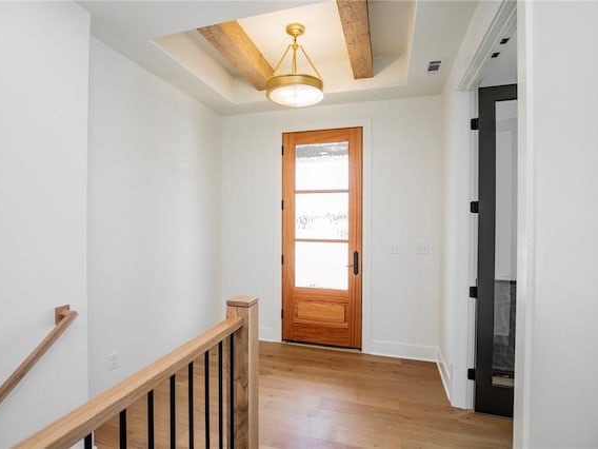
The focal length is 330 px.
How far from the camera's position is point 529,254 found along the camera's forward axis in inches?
46.3

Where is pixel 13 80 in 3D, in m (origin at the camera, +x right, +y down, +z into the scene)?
(-1.39, -0.70, 1.54)

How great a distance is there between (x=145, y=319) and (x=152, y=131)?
162 cm

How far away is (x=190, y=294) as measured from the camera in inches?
132

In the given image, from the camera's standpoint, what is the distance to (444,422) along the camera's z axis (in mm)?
2301

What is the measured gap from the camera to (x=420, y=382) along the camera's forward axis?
289 cm

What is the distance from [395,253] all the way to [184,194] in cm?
225

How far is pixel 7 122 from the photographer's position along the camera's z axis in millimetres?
1514

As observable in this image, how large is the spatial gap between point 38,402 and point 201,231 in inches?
83.5

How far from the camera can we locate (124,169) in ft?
8.17

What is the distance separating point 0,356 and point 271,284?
101 inches

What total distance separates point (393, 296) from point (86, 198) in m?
2.88

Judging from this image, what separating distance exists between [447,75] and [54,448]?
131 inches

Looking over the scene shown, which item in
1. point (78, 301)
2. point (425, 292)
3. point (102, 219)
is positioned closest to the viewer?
point (78, 301)

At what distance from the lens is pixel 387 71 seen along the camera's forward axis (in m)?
3.11

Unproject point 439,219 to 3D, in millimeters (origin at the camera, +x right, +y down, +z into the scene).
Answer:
(1411, -47, 3320)

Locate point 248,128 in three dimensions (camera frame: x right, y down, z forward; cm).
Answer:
(-60, -115, 387)

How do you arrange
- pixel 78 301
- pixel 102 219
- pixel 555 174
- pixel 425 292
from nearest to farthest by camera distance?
1. pixel 555 174
2. pixel 78 301
3. pixel 102 219
4. pixel 425 292

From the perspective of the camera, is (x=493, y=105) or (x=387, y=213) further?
(x=387, y=213)

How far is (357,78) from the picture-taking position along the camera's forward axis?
3132mm

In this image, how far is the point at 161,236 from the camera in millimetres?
2924

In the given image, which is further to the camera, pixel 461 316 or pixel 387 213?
pixel 387 213

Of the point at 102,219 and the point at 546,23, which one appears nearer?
the point at 546,23
